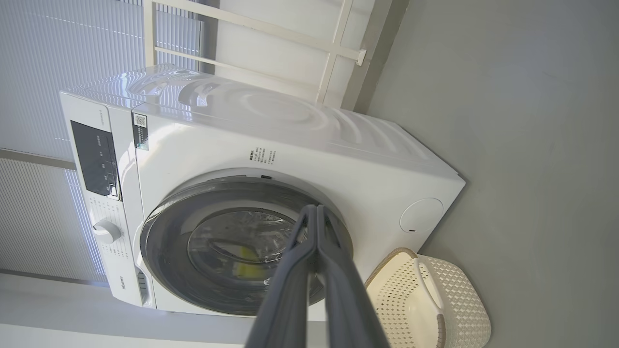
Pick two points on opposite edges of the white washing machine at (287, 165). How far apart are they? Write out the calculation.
Actual size ~ 81.7 cm
Edges: (91, 221), (406, 132)
Apparent size = sqrt((406 - 91)**2 + (221 - 132)**2) = 327 px
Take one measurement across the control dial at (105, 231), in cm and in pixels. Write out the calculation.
Actual size ~ 5.1 cm
Edges: (98, 222), (113, 241)
Apparent size = sqrt((113 - 98)**2 + (241 - 222)**2) = 24 px
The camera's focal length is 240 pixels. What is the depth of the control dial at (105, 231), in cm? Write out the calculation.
Distance from the camera = focal length * actual size / apparent size = 240 * 5.1 / 24 = 51.0 cm
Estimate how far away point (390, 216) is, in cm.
53.7
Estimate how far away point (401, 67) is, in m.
0.94
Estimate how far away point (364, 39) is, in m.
1.13
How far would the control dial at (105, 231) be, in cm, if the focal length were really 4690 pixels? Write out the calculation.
Distance from the camera = focal length * actual size / apparent size = 4690 * 5.1 / 24 = 996.6 cm
